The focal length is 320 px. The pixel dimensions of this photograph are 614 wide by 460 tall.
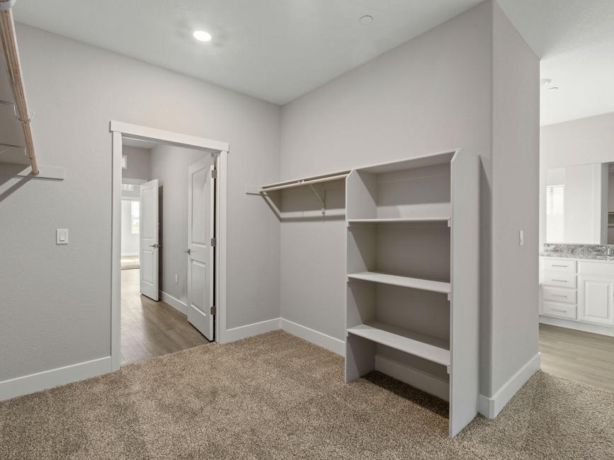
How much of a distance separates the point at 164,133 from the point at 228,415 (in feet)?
7.89

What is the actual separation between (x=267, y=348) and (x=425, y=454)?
1.83m

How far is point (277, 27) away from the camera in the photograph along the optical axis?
241cm

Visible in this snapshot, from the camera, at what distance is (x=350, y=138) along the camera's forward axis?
3050mm

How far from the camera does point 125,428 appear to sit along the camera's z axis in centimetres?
197

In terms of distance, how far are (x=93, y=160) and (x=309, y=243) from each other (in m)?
2.08

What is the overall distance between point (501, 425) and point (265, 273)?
2.54 m

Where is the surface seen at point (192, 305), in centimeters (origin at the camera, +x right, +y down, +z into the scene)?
(-144, 95, 405)

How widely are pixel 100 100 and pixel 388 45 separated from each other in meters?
2.41

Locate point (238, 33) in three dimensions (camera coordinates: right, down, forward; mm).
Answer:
(-528, -1512, 2479)

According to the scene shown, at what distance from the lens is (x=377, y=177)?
2.74 m

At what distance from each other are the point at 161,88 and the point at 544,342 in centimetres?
475

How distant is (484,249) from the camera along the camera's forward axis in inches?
84.2

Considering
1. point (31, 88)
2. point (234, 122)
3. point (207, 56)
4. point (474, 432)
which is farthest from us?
point (234, 122)

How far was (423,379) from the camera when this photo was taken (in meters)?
2.43

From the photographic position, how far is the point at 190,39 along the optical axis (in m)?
2.56

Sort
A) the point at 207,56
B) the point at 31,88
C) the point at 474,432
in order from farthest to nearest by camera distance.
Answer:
the point at 207,56, the point at 31,88, the point at 474,432

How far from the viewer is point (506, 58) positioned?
7.39 feet

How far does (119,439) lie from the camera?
1.86m

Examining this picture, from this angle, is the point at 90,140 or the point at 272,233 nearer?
the point at 90,140

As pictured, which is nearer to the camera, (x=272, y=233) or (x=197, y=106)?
(x=197, y=106)

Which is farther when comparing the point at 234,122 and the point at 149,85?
the point at 234,122

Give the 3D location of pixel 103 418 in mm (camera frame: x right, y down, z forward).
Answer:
(-1300, 1202, 2060)
